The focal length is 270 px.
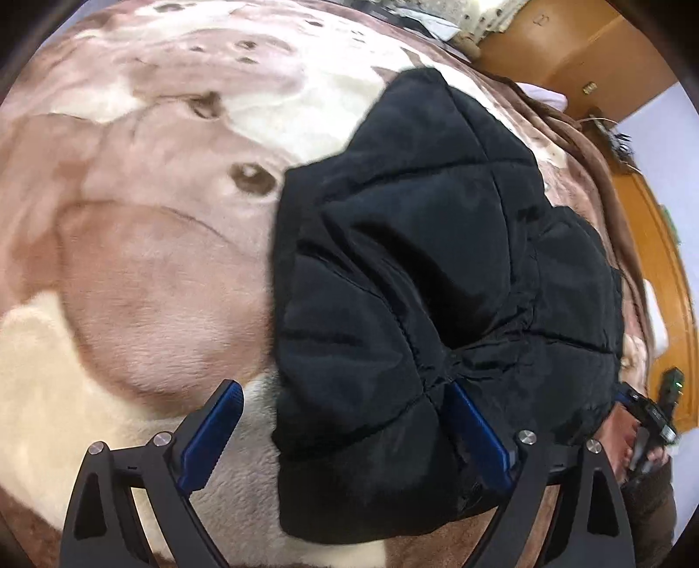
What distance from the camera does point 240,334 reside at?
0.150 meters

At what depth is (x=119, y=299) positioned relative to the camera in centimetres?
11.9

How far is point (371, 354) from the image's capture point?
11.6 cm

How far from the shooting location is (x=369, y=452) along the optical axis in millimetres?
108

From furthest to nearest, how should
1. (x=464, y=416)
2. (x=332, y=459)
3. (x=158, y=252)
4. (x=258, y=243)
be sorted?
(x=258, y=243) > (x=158, y=252) > (x=332, y=459) > (x=464, y=416)

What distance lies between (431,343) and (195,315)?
0.132m

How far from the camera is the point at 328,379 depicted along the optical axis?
0.112 m

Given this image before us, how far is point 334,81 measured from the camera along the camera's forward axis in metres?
0.255

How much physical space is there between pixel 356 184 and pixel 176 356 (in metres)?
0.143

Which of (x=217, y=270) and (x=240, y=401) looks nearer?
(x=240, y=401)

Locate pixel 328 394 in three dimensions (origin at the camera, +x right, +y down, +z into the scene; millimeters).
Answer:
(-7, 38, 110)

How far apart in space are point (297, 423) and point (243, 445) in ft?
0.156

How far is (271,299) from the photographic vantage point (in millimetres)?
165

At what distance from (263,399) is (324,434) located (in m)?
0.051

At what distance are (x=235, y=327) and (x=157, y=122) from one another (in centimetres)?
20.3

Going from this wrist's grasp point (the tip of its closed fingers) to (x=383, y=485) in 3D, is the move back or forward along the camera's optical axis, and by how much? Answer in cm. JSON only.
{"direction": "back", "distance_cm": 3.0}

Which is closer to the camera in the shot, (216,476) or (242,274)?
(216,476)

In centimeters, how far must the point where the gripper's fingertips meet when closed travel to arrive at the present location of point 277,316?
5.9

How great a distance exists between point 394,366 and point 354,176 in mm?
108

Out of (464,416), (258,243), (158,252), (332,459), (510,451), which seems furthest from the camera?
(258,243)

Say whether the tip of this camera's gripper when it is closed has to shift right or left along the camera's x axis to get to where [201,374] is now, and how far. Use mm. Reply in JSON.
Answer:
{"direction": "left", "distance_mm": 81}

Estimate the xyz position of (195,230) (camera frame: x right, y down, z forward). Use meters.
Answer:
(-0.101, -0.050, 0.155)

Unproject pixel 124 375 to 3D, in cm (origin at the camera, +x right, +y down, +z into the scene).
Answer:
(-12.5, 3.9, 11.0)

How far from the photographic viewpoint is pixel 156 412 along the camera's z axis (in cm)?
11.3

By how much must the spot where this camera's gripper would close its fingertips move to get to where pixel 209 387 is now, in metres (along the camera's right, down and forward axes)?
(-0.077, 0.011, 0.002)

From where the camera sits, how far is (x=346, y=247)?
0.427 ft
